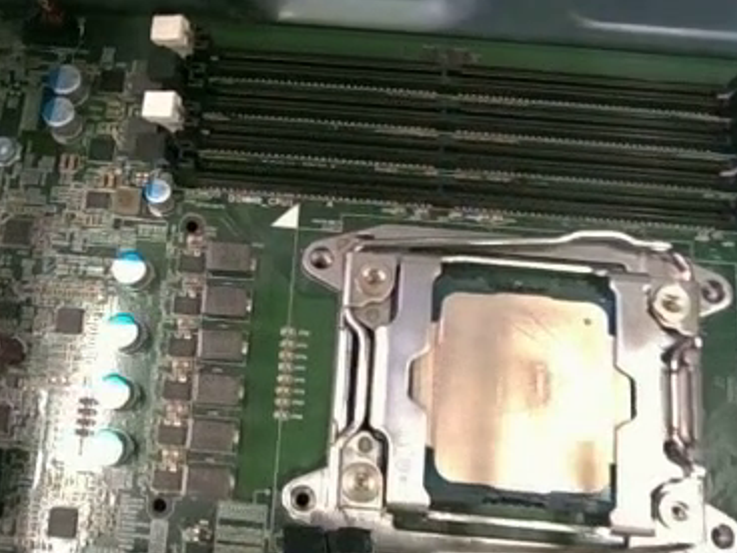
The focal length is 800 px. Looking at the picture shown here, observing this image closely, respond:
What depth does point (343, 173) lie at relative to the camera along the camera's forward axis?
0.195 metres

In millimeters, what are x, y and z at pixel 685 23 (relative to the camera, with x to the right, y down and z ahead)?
(78, -63, 205)

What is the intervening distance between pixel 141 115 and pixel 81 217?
3.0 centimetres

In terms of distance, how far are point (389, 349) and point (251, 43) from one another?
0.086m

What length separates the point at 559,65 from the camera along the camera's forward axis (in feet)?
0.684

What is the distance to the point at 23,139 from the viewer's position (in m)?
0.192

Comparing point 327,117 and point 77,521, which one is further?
point 327,117

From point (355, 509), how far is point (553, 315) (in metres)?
0.063

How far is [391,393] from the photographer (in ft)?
0.595

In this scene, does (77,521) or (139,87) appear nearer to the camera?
(77,521)

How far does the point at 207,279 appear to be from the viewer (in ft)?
0.614

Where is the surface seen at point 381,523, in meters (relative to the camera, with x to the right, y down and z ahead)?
(0.002, 0.055, 0.179)

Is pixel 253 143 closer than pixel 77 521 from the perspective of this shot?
No

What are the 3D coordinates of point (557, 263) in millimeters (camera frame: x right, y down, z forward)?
(44, -3, 194)

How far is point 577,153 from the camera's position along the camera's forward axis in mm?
202

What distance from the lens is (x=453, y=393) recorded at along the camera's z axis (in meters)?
0.182

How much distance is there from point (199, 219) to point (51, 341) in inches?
1.80

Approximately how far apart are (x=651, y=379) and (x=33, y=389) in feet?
0.466

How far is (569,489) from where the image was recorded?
0.589 feet

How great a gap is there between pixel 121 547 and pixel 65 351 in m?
0.047

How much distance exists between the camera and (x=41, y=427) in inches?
6.98
